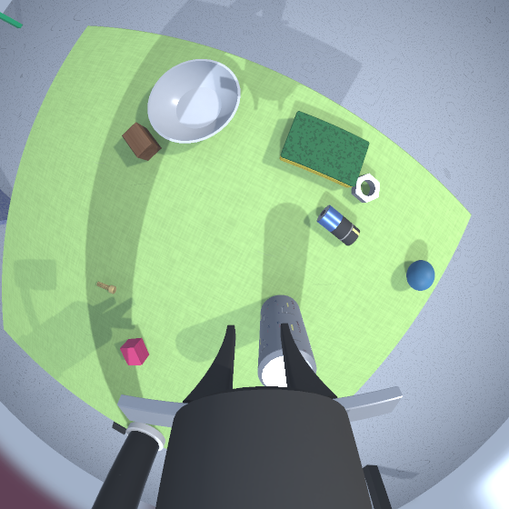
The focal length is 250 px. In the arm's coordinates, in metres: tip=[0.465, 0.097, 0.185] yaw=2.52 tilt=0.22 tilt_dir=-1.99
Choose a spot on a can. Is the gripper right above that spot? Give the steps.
Can: at (271, 339)
Going straight down, the gripper lands at: (262, 253)
Offset right in the image: about 0.008 m
Offset up in the image: about -0.058 m
Image right, in the arm's axes = (cos(yaw), sin(yaw)) = (cos(2.52), sin(2.52)) = (-0.813, 0.582)
Image up, in the arm's axes = (-sin(yaw), cos(yaw)) = (-0.582, -0.813)
Move = offset right * image right + offset up * image up = 0.008 * (-0.813, 0.582) + (-0.058) * (-0.582, -0.813) = (0.027, 0.052) m
New position = tip + move = (0.465, 0.097) + (0.027, 0.052) = (0.492, 0.149) m
Distance to move = sqrt(0.027^2 + 0.052^2) = 0.059 m
Lined up (within 0.02 m)? 0.059 >= 0.02, so no
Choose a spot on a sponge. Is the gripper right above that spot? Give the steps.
Sponge: at (324, 150)
Going straight down, the gripper lands at: (262, 253)
Offset right in the image: about 0.075 m
Offset up in the image: about 0.125 m
Image right, in the arm's axes = (cos(yaw), sin(yaw)) = (cos(2.52), sin(2.52)) = (-0.813, 0.582)
Image up, in the arm's axes = (-sin(yaw), cos(yaw)) = (-0.582, -0.813)
Move = offset right * image right + offset up * image up = 0.075 * (-0.813, 0.582) + 0.125 * (-0.582, -0.813) = (-0.134, -0.058) m
New position = tip + move = (0.465, 0.097) + (-0.134, -0.058) = (0.331, 0.039) m
Distance to move = sqrt((-0.134)^2 + (-0.058)^2) = 0.146 m
Lined up (within 0.02 m)? 0.146 >= 0.02, so no
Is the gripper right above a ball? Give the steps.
Ball: at (420, 275)
Going straight down, the gripper lands at: (262, 253)
Offset right in the image: about 0.208 m
Offset up in the image: about -0.026 m
Image right, in the arm's axes = (cos(yaw), sin(yaw)) = (cos(2.52), sin(2.52)) = (-0.813, 0.582)
Image up, in the arm's axes = (-sin(yaw), cos(yaw)) = (-0.582, -0.813)
Move = offset right * image right + offset up * image up = 0.208 * (-0.813, 0.582) + (-0.026) * (-0.582, -0.813) = (-0.154, 0.142) m
New position = tip + move = (0.465, 0.097) + (-0.154, 0.142) = (0.311, 0.239) m
Distance to move = sqrt((-0.154)^2 + 0.142^2) = 0.209 m
Lined up (within 0.02 m)? 0.209 >= 0.02, so no
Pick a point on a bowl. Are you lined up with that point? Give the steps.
Bowl: at (194, 101)
Going straight down, the gripper lands at: (262, 253)
Offset right in the image: about -0.082 m
Offset up in the image: about 0.204 m
Image right, in the arm's axes = (cos(yaw), sin(yaw)) = (cos(2.52), sin(2.52)) = (-0.813, 0.582)
Image up, in the arm's axes = (-sin(yaw), cos(yaw)) = (-0.582, -0.813)
Move = offset right * image right + offset up * image up = -0.082 * (-0.813, 0.582) + 0.204 * (-0.582, -0.813) = (-0.052, -0.214) m
New position = tip + move = (0.465, 0.097) + (-0.052, -0.214) = (0.413, -0.117) m
Distance to move = sqrt((-0.052)^2 + (-0.214)^2) = 0.220 m
Lined up (within 0.02 m)? 0.220 >= 0.02, so no
